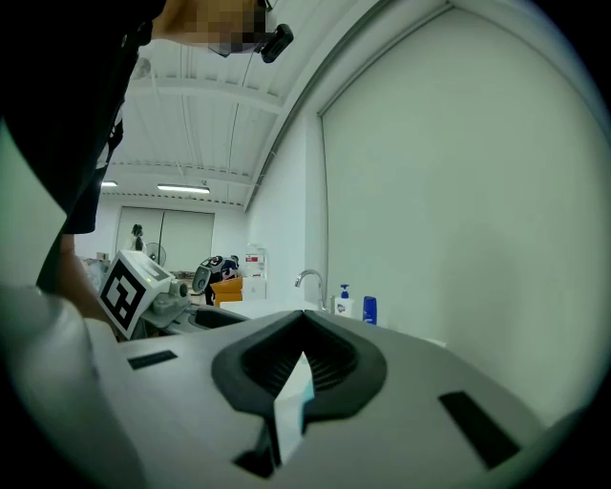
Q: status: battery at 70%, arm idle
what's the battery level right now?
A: the battery is at 70%.
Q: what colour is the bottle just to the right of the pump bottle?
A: blue
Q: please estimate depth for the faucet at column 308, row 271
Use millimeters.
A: 635
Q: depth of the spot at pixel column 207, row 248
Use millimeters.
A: 3713
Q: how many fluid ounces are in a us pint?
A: there are 16 fluid ounces in a us pint.
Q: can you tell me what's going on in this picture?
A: a fisheye view over a grey gripper device in a white room, with a person in dark clothes leaning in on the left, a cube with a black and white marker, and a faucet and bottles in the background.
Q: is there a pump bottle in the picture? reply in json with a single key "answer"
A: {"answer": "yes"}
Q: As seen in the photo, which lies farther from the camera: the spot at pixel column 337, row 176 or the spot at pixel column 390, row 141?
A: spot at pixel column 337, row 176
